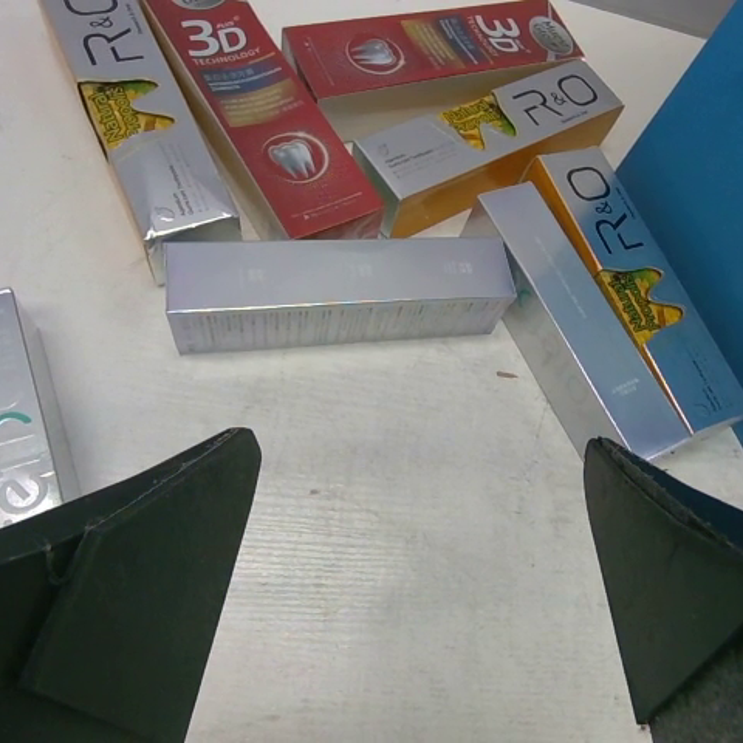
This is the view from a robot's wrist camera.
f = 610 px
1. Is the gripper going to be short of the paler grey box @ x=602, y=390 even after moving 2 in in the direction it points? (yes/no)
yes
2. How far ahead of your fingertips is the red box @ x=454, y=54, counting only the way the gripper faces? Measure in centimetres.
about 31.6 cm
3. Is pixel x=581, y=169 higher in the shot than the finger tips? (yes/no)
yes
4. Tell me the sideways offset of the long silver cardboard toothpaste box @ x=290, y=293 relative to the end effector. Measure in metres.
left 0.066 m
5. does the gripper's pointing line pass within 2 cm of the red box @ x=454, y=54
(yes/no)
no
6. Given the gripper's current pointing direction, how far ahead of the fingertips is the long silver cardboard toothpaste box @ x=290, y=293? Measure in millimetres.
about 127 mm
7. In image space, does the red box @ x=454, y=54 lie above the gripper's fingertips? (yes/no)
yes
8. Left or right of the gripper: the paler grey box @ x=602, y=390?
right
